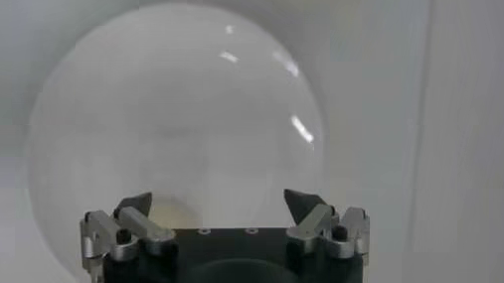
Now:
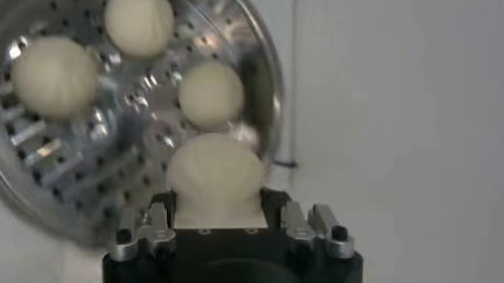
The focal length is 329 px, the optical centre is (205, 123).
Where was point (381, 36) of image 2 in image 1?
out of view
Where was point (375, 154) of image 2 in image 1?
out of view
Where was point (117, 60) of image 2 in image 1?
out of view
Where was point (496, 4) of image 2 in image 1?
out of view
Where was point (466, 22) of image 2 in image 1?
out of view
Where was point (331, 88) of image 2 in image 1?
out of view
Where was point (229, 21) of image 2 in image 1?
out of view
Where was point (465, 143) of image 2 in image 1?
out of view
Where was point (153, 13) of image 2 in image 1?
out of view
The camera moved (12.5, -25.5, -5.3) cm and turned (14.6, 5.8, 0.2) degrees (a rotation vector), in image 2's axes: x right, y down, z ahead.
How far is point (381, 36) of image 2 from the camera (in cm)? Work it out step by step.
In image 1: out of view, so can't triangulate
Estimated depth ≈ 66.5 cm
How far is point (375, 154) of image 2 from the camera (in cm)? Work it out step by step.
In image 1: out of view, so can't triangulate
Estimated depth ≈ 61.2 cm
